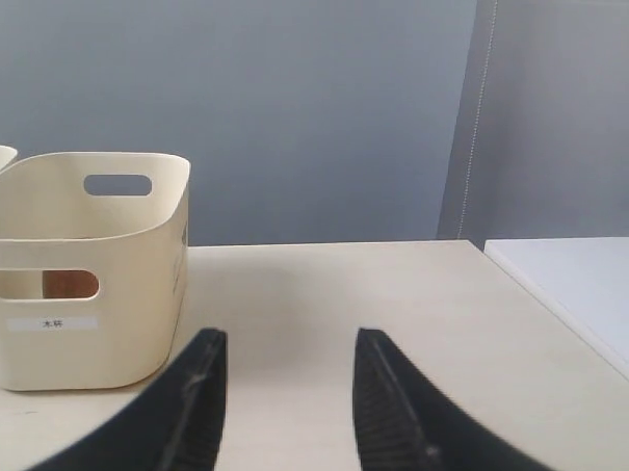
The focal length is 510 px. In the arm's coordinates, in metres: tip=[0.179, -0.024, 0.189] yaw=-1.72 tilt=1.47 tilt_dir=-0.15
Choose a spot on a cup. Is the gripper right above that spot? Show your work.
Cup: at (70, 285)
Spot straight below the gripper: below the picture
Error right in the picture ≈ -0.210 m
Error up in the picture ≈ 0.330 m
Picture right, in the arm's axes = (cos(yaw), sin(yaw)) = (cos(-1.72), sin(-1.72)) = (-0.149, -0.989)
Picture up, in the arm's axes = (-sin(yaw), cos(yaw)) = (0.989, -0.149)
Move = error right × picture right + error up × picture up = -0.210 × (-0.149, -0.989) + 0.330 × (0.989, -0.149) = (0.358, 0.159) m
Goal = tip + move = (0.179, -0.024) + (0.358, 0.159) = (0.537, 0.135) m
Length of the move = √(0.358² + 0.159²) = 0.392 m
Lined up (within 0.02 m)? 0.392 ≥ 0.02, so no
